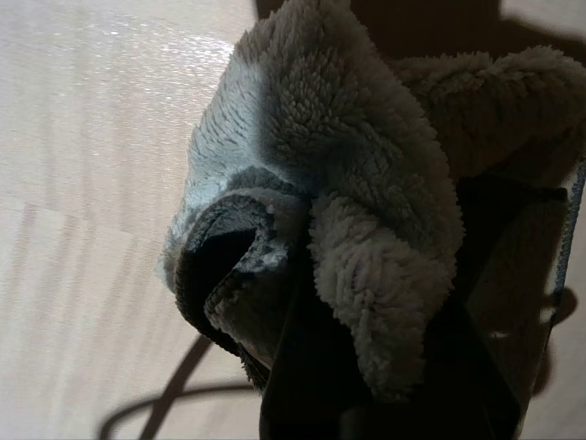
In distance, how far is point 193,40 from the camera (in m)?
0.119

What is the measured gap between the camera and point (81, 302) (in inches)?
6.19

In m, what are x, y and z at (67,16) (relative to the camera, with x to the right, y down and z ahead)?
(-0.059, -0.054, 0.117)

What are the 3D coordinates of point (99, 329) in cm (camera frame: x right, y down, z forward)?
(-7.1, 4.0, 16.2)

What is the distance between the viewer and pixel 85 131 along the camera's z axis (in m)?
0.130

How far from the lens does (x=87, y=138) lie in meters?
0.132

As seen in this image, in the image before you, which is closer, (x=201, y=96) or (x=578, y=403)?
(x=201, y=96)

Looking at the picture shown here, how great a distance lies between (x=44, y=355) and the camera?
16.8 centimetres

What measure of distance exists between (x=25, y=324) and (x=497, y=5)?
189mm

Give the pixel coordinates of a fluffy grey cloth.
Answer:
[336, 180]

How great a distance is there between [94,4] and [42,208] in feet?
0.214

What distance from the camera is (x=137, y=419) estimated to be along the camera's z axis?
0.184 metres

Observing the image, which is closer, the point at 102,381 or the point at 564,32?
the point at 564,32

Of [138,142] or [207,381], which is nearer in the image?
[138,142]

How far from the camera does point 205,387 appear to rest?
6.93 inches

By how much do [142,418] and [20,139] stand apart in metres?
0.121

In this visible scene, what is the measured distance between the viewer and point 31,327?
0.531 feet

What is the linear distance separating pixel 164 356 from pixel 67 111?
0.310ft
